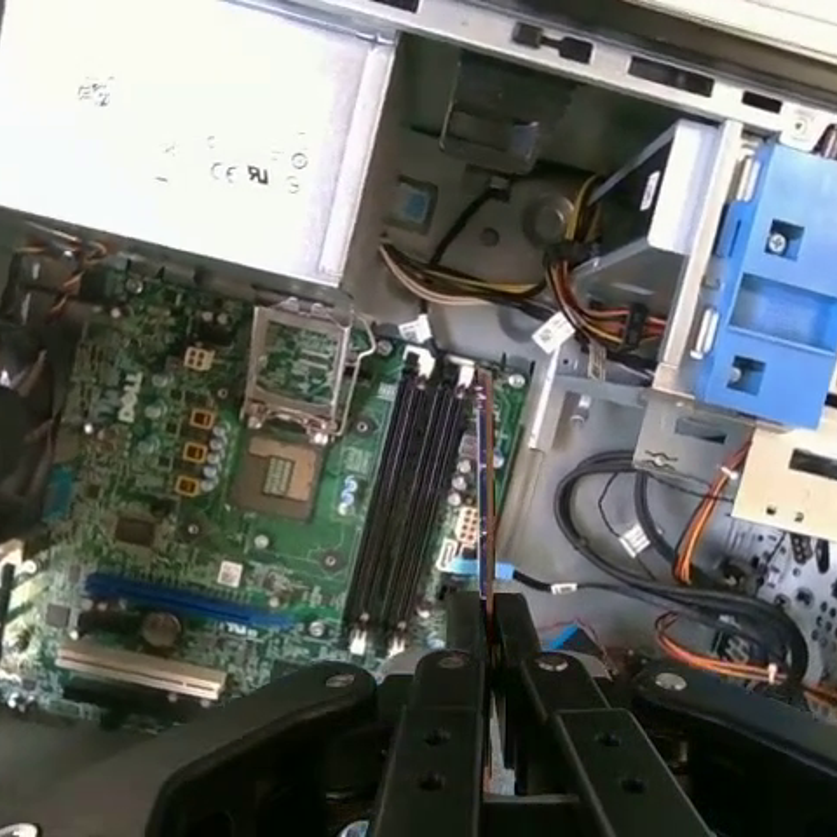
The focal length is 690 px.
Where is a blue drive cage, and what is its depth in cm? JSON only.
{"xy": [792, 248], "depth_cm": 21.6}
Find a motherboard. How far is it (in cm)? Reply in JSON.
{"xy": [265, 492], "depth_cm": 36.8}
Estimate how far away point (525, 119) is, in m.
0.22
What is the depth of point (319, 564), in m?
0.38
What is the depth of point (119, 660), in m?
0.36
